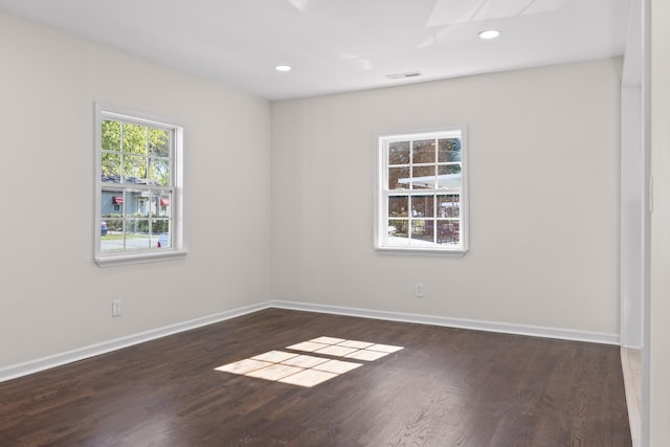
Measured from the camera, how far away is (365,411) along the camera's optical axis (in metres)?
2.92

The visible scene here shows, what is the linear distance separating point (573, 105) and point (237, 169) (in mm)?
3557

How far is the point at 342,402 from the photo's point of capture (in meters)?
3.06

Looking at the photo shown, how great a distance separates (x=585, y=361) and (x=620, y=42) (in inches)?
103

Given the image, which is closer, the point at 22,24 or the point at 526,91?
the point at 22,24

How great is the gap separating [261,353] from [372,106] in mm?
3005

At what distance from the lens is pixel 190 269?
5.05 metres

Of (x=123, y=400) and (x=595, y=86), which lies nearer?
(x=123, y=400)

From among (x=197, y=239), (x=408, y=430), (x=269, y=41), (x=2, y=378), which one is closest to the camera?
(x=408, y=430)

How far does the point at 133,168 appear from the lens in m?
4.54

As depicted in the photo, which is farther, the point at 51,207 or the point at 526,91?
the point at 526,91

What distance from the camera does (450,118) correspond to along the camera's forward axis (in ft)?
16.9

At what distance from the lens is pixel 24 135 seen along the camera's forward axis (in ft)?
11.8

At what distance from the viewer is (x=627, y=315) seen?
4.19 meters

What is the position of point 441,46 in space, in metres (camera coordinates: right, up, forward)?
(0.91, 1.51, 4.19)

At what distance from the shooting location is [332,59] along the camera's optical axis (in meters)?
4.54

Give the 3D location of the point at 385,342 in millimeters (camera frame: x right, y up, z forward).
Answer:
(464, -1091, 4488)

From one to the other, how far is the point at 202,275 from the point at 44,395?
2.17 metres

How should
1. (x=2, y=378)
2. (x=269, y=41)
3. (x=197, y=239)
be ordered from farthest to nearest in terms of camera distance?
(x=197, y=239)
(x=269, y=41)
(x=2, y=378)

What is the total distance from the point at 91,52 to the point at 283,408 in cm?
323

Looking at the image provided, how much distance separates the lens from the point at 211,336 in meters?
4.71

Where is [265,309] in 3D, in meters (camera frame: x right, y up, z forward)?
(-0.86, -1.06, 6.07)

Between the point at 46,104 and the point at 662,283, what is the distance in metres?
4.06
